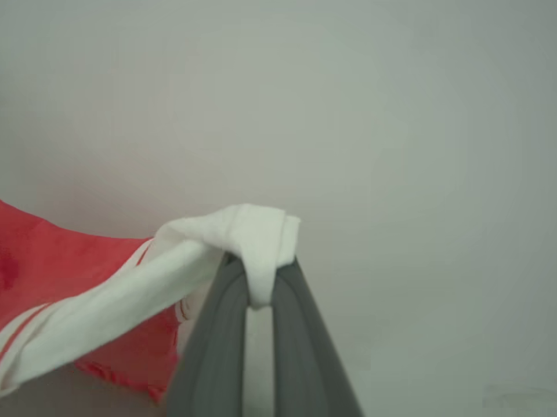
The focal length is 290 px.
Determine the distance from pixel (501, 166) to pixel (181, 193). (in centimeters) About 32.4 centimeters, straight-line.
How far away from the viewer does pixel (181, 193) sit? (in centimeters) The camera is 31.6 centimeters from pixel (181, 193).
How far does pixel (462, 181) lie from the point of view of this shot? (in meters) I'd estimate 0.274 meters.
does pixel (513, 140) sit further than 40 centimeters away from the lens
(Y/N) N
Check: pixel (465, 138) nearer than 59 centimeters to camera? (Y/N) Y
